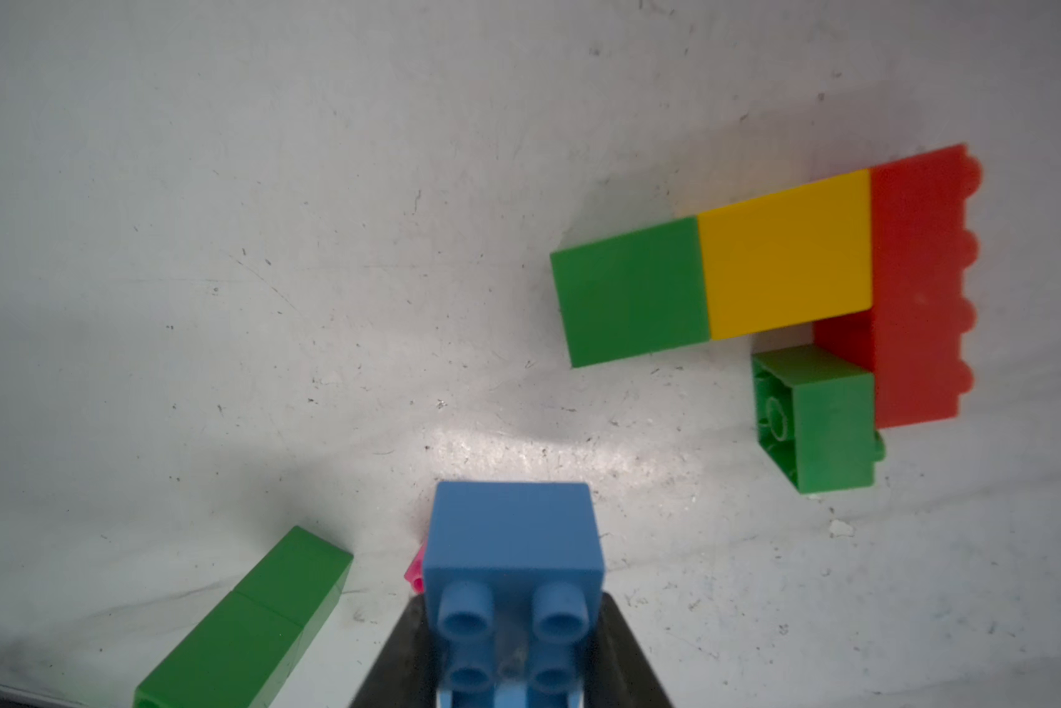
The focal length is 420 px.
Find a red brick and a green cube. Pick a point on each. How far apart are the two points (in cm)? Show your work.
Red brick: at (915, 286), depth ~ 10.4 cm
Green cube: at (630, 292), depth ~ 11.5 cm
Difference across the image ~ 6.7 cm
Depth difference = 11.5 - 10.4 = 1.1 cm
Distance = sqrt(difference across the image**2 + depth difference**2) = sqrt(6.7**2 + 1.1**2) = 6.8 cm
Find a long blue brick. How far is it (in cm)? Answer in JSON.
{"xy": [515, 539], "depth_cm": 7.9}
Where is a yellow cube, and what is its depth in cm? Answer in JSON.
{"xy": [787, 255], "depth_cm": 10.6}
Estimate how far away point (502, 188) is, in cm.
14.2
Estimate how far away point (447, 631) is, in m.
0.071
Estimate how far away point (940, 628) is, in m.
0.160
